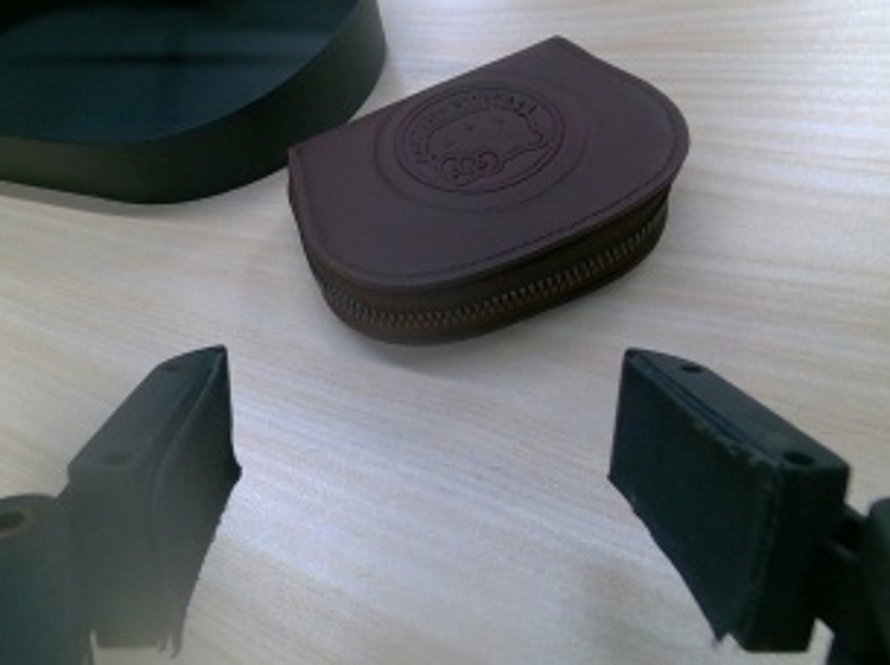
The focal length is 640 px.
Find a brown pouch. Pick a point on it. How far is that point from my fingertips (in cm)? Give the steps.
Where the fingertips would meet: at (416, 386), depth ≈ 11.2 cm
Brown pouch: at (482, 196), depth ≈ 16.8 cm
Ahead = object depth − fingertip depth = 16.8 − 11.2 = 5.6 cm
Right of the fingertips ≈ 2.2 cm
Down from the fingertips ≈ -4.7 cm
Total distance = √(ahead² + right² + down²) = √(5.6² + 2.2² + (-4.7)²) = 7.6 cm
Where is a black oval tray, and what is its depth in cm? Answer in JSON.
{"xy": [132, 100], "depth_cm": 29.5}
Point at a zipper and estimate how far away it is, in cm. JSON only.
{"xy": [529, 298], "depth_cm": 16.6}
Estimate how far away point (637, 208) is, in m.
0.159
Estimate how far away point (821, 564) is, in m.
0.067
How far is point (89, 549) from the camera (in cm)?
6.8
